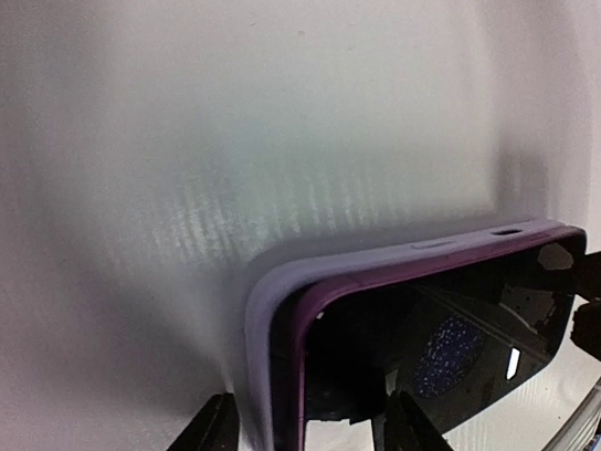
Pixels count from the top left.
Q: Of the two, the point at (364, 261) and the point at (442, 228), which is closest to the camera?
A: The point at (364, 261)
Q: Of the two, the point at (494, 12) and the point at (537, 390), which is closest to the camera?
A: The point at (494, 12)
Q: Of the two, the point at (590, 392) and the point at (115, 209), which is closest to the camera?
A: The point at (115, 209)
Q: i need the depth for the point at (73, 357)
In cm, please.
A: 7.5 cm
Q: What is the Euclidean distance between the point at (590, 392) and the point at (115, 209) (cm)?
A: 43.0 cm
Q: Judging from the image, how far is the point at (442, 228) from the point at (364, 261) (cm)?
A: 3.9 cm
